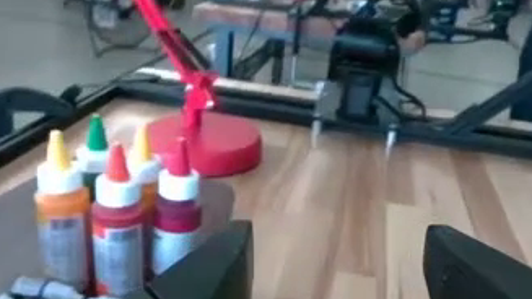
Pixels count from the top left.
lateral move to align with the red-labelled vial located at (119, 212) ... left: 13.3 centimeters
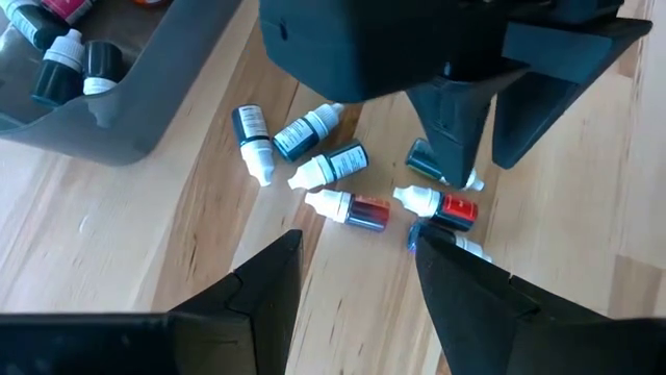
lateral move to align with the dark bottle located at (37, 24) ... left: 18.3 centimeters
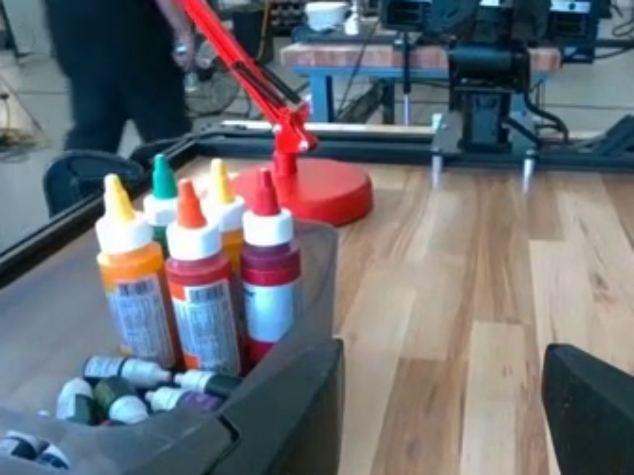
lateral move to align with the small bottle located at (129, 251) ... left: 16.2 centimeters
